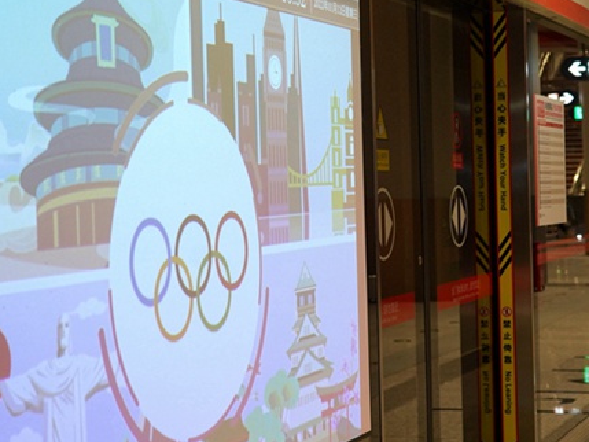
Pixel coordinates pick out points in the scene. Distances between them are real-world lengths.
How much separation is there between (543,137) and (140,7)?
10.4ft

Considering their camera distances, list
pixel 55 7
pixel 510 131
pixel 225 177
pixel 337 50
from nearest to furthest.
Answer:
pixel 55 7 < pixel 225 177 < pixel 337 50 < pixel 510 131

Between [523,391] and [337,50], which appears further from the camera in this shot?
[523,391]

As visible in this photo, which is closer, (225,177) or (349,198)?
(225,177)

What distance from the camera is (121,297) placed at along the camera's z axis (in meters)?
2.38

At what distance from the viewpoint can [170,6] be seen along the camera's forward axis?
8.46ft

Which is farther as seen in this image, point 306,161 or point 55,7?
point 306,161

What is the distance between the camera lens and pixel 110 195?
2346mm

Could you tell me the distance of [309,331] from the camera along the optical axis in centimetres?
318

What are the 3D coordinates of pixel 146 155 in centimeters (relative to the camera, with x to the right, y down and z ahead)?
(-31, -14, 246)

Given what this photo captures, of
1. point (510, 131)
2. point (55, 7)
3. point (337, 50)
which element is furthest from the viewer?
point (510, 131)

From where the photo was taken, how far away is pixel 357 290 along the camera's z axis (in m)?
3.42

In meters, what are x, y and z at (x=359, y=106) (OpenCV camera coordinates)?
(0.19, -0.35, 3.46)

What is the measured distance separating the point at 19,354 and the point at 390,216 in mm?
2244

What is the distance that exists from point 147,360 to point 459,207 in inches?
101

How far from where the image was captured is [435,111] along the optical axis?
15.1 feet

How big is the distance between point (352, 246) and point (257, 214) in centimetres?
54

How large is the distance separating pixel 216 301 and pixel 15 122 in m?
0.79

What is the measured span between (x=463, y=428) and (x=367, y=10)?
6.91 feet

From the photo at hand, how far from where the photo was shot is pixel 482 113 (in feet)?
16.4

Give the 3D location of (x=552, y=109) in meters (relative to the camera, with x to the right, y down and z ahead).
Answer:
(1.26, -0.55, 5.52)

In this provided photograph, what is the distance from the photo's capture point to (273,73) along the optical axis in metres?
3.02

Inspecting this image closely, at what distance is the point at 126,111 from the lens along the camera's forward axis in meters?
2.41
